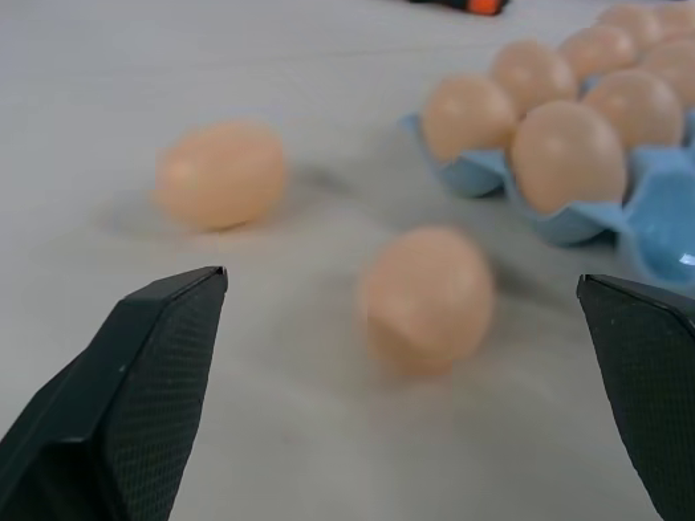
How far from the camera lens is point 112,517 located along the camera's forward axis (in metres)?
0.063

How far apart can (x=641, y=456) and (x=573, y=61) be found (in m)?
0.211

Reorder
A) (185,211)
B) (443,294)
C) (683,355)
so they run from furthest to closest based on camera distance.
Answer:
(185,211)
(443,294)
(683,355)

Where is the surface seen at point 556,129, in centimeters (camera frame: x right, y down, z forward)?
(7.5, -4.7, 18.4)

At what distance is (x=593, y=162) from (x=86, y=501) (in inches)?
6.91

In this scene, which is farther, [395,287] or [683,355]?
[395,287]

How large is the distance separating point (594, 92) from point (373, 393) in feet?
0.510

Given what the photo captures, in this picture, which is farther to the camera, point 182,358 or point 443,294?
point 443,294

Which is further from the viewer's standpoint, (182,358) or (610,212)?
(610,212)

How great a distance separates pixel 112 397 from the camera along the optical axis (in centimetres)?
6.2

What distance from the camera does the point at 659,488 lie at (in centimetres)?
7.3

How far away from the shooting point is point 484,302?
145 millimetres

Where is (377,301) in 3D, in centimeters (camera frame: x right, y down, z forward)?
(0.8, 1.1, 14.4)

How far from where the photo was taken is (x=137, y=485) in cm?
6.6

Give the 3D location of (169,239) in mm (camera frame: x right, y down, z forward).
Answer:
(-71, -9, 210)

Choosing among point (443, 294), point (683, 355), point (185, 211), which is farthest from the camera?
point (185, 211)

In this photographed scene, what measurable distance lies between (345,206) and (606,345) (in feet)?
0.483

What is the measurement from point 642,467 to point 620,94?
0.167 metres

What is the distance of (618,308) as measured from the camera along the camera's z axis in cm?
8.7

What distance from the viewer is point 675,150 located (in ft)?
0.621

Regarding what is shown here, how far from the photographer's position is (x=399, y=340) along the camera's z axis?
0.465 ft

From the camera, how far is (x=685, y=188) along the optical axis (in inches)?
7.09
